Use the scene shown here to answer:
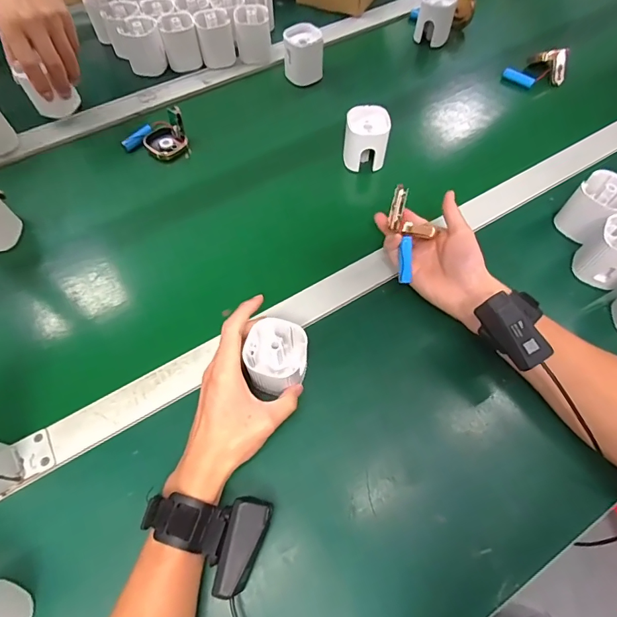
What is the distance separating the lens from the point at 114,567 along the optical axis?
0.372 m

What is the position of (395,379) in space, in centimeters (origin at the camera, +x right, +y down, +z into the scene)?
(9.2, 7.4, 43.0)

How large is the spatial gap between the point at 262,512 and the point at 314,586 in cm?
8.1

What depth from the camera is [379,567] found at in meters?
0.347

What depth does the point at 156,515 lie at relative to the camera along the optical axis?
1.010 feet

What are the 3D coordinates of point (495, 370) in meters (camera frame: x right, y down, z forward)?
(0.198, 0.065, 0.430)

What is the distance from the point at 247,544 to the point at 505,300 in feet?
0.962

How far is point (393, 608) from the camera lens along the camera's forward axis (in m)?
0.332

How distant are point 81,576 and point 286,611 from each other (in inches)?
7.31

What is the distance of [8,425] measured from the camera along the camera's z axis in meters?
0.448

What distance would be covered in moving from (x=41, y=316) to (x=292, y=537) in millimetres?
407

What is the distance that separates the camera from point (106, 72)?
0.742 metres

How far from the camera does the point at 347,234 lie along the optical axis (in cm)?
67.5

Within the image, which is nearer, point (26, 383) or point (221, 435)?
point (221, 435)

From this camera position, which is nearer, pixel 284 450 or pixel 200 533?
pixel 200 533

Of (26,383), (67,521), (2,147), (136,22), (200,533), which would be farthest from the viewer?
(136,22)

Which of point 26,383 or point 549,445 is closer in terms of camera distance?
point 549,445

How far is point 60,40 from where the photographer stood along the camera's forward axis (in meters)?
0.530

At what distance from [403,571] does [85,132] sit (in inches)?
26.97

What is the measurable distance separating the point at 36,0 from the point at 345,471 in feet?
2.176

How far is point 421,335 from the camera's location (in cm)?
45.1

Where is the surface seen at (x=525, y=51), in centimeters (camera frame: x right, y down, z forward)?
(79.8, -94.4, 149.6)

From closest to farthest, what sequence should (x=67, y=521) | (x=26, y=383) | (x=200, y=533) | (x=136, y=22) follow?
1. (x=200, y=533)
2. (x=67, y=521)
3. (x=26, y=383)
4. (x=136, y=22)
